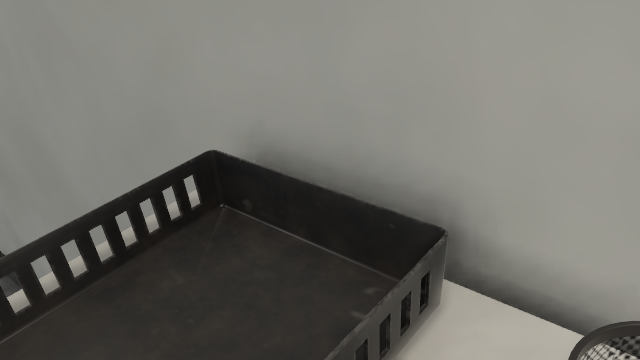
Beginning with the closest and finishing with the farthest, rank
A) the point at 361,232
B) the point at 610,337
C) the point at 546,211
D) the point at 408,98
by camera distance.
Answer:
the point at 610,337, the point at 546,211, the point at 408,98, the point at 361,232

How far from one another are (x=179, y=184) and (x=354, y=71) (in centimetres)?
19.7

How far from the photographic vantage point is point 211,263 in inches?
17.69

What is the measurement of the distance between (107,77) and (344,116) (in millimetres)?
381

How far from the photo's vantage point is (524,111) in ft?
1.070

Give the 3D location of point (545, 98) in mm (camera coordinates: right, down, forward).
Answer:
(135, -49, 314)

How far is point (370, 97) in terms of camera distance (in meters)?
0.401

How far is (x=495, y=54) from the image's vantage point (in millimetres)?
322

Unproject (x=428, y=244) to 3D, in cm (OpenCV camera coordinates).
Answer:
(7.7, 4.6, 37.3)

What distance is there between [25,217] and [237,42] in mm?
1017

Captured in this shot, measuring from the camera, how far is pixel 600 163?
1.017ft

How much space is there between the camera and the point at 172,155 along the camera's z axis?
64.4cm

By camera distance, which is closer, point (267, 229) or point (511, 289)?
point (511, 289)

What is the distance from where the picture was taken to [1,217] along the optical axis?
4.630 feet

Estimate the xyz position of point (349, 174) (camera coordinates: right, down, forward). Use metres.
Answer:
(0.026, -0.005, 0.454)

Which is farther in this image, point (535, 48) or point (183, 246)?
point (183, 246)

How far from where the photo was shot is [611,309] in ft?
1.143

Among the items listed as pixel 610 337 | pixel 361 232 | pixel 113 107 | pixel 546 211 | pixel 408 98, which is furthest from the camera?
pixel 113 107

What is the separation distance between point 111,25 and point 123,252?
29.0 centimetres

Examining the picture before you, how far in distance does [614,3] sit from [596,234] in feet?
0.466

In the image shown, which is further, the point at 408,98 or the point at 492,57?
the point at 408,98

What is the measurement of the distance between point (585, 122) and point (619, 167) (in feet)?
0.107

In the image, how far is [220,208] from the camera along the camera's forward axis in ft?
1.720
